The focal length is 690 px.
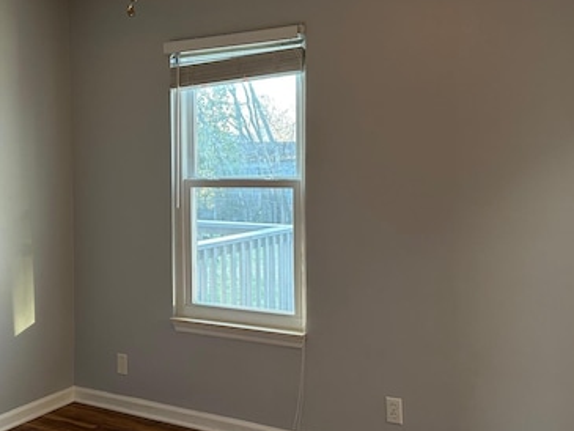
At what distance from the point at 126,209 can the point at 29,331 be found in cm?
85

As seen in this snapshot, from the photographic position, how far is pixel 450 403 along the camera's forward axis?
3.06m

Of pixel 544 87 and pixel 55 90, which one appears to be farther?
pixel 55 90

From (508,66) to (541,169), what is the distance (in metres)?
0.43

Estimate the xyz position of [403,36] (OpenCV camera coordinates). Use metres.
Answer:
(0.50, -0.78, 3.08)

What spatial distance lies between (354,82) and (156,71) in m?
1.12

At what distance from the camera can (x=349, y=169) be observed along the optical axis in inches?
126

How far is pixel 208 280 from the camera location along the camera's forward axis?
3.65 metres

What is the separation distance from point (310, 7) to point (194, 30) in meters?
0.65

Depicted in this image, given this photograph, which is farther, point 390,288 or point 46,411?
point 46,411

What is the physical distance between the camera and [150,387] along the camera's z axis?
379 cm

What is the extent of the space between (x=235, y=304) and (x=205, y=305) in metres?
0.18

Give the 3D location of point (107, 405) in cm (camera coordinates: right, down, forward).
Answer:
(-102, 108, 391)

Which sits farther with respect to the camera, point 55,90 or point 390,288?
point 55,90

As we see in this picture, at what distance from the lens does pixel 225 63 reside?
3.46 m

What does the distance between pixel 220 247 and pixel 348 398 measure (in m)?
0.98

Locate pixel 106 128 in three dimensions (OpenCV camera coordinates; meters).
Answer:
(-1.02, -0.49, 3.83)

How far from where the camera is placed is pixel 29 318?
3.71 meters

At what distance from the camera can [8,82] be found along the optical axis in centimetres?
353

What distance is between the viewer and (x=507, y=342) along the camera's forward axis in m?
2.95

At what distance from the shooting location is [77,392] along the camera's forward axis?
4012mm
